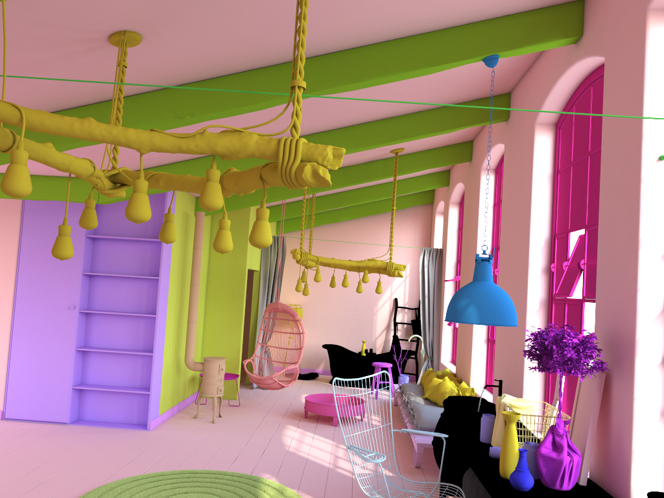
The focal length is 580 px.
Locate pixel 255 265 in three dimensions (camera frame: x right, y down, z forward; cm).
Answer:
(-135, 17, 1016)

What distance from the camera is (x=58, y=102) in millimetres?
4218

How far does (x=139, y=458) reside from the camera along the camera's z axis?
5.95 meters

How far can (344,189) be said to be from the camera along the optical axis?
10204mm

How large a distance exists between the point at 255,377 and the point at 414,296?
5053mm

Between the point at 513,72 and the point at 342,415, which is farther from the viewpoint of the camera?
the point at 342,415

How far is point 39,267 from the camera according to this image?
7166mm

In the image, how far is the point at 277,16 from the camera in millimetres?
3600

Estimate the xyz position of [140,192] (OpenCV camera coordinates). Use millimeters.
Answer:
(-762, -252, 2285)

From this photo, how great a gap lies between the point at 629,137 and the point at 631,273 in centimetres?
81

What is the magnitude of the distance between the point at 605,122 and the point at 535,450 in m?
2.13

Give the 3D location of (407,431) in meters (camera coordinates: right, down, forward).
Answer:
(0.60, 1.41, 4.60)

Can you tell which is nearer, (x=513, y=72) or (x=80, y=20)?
(x=80, y=20)

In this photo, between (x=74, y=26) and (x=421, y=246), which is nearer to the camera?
(x=74, y=26)

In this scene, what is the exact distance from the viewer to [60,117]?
7.10 ft

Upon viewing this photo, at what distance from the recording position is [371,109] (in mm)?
5891

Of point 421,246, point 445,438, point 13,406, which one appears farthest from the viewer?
point 421,246

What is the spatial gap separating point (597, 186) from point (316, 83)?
2.25m

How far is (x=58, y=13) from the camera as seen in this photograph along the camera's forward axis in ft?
10.2

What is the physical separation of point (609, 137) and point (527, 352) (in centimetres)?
148

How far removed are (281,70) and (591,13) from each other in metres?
2.26

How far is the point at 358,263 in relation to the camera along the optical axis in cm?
776

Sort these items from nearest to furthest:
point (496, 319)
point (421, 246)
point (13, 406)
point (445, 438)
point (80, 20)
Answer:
point (80, 20), point (496, 319), point (445, 438), point (13, 406), point (421, 246)
